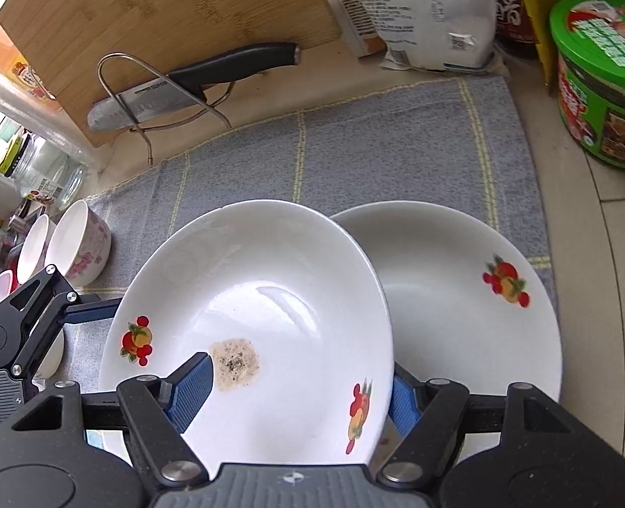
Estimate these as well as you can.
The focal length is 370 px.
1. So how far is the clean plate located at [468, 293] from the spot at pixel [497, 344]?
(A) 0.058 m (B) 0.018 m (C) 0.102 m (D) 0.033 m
(D) 0.033 m
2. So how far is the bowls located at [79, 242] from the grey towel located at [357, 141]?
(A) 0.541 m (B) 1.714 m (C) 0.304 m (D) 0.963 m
(C) 0.304 m
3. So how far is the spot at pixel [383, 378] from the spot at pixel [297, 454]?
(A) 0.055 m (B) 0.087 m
(A) 0.055 m
